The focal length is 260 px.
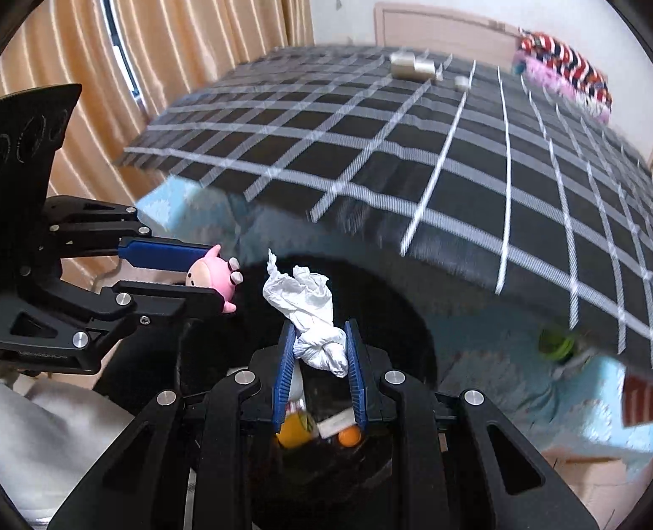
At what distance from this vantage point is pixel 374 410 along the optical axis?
6.7cm

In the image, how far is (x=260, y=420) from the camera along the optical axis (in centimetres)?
6.3

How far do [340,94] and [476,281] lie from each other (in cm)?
22.7

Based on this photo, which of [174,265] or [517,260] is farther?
[174,265]

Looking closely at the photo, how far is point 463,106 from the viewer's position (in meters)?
0.195

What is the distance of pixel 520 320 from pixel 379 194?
358mm

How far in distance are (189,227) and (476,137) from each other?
0.587 m

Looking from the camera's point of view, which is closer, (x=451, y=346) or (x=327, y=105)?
(x=327, y=105)

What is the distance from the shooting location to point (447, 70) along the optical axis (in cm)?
28.0

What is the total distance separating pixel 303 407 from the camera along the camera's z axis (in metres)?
0.317

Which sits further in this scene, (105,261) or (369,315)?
(105,261)

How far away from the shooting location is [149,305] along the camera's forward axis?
0.091 metres

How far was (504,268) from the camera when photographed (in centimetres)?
9.9

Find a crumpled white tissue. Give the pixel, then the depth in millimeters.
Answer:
[313,321], 112 millimeters

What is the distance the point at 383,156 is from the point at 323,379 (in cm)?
29.0

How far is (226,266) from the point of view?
0.414 ft

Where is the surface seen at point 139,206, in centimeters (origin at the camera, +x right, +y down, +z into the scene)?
(-60.0, -19.1, 65.9)

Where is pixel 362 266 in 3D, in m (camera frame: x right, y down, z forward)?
(0.033, 0.002, 0.239)
